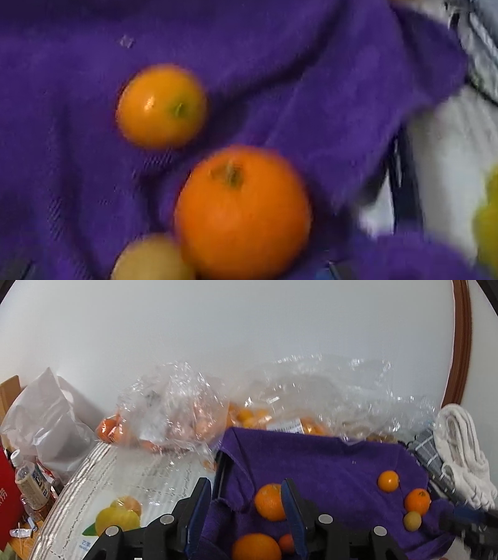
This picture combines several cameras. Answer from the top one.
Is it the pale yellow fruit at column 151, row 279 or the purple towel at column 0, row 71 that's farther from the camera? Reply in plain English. Ranking the pale yellow fruit at column 151, row 279 and the purple towel at column 0, row 71 by depth, the farther comes out as the purple towel.
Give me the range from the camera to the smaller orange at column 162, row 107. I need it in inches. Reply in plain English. The range from the camera to the smaller orange at column 162, row 107 is 8.2 in.
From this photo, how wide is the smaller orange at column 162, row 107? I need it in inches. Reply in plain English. The true width of the smaller orange at column 162, row 107 is 1.4 in.
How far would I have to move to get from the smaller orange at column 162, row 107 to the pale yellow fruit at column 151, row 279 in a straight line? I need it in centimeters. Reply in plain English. The real-world distance between the smaller orange at column 162, row 107 and the pale yellow fruit at column 151, row 279 is approximately 6.8 cm.
